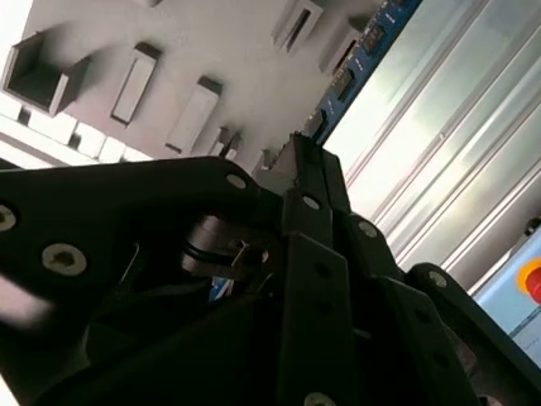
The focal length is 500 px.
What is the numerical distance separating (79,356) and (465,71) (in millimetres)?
341

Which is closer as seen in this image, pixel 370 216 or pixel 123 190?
pixel 123 190

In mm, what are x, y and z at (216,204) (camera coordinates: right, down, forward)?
(-11, 0, 106)

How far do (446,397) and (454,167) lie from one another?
33.5 cm

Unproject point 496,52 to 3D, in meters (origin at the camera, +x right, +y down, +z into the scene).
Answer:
(0.155, -0.103, 0.341)

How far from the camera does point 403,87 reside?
35.6cm

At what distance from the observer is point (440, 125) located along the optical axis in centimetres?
36.9

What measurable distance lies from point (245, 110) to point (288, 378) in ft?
1.01

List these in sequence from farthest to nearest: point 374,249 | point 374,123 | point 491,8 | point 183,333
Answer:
point 374,123 > point 491,8 > point 374,249 > point 183,333

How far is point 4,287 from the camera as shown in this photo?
0.222ft

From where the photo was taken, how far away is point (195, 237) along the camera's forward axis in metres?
0.11

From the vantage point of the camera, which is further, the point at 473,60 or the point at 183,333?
the point at 473,60

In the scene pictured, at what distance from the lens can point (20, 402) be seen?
0.208 feet

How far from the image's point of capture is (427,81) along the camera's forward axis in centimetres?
35.3

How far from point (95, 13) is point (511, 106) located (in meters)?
0.30

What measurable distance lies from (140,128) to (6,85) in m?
0.09

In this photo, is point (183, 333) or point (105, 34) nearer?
point (183, 333)

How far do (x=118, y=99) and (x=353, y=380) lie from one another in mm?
315

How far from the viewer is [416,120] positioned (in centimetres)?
36.8

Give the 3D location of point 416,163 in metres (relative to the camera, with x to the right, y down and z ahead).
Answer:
(0.112, -0.030, 0.385)

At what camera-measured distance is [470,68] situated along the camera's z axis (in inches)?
13.70

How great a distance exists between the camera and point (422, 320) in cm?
9.4

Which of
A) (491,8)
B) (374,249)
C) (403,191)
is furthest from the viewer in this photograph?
(403,191)
